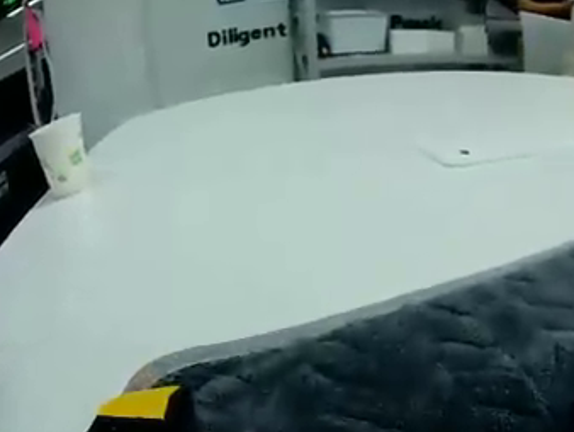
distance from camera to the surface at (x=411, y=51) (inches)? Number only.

78.2

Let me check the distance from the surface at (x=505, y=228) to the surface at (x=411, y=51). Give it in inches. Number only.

85.3

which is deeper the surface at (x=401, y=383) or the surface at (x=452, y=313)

surface at (x=452, y=313)

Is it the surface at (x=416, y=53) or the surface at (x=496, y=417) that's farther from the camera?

surface at (x=416, y=53)

